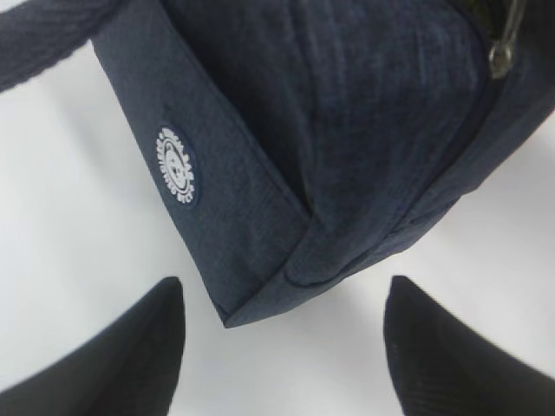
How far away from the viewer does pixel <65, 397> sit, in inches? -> 2.6
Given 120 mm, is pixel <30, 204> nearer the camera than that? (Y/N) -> N
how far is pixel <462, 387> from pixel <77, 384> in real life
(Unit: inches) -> 2.5
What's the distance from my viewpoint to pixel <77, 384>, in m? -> 0.071
